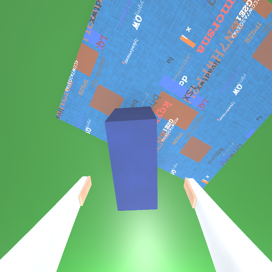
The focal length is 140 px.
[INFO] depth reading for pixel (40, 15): 181mm
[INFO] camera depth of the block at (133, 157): 165mm
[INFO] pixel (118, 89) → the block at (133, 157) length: 107mm
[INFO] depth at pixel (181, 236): 333mm
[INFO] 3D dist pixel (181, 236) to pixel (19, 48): 466mm
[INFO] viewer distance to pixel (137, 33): 185mm
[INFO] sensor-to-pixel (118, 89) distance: 211mm
